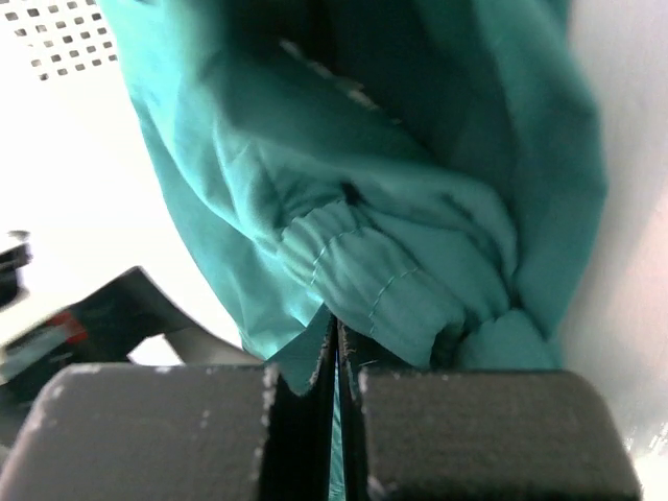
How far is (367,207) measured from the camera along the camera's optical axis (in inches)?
4.59

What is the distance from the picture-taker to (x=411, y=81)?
0.400 feet

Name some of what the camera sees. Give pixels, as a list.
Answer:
- teal shorts (365,157)
- basket (63,36)

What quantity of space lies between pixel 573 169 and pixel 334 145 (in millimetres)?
63

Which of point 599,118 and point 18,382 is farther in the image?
point 18,382

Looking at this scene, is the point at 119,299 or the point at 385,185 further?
the point at 119,299

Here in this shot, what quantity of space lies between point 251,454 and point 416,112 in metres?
0.114

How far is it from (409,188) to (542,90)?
0.038 metres

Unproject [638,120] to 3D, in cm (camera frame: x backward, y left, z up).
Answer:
(-7.7, -5.6, 2.3)

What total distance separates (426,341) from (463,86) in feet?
0.224

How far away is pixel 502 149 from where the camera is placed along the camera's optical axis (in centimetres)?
10.6

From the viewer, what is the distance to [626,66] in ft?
0.246

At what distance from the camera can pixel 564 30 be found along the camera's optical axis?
0.268 feet

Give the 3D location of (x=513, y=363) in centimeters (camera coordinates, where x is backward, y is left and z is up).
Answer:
(-10.4, -4.3, -3.1)

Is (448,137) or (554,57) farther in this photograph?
(448,137)

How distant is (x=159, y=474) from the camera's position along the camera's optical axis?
28mm

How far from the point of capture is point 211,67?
0.130 metres

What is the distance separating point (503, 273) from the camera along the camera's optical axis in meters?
0.110
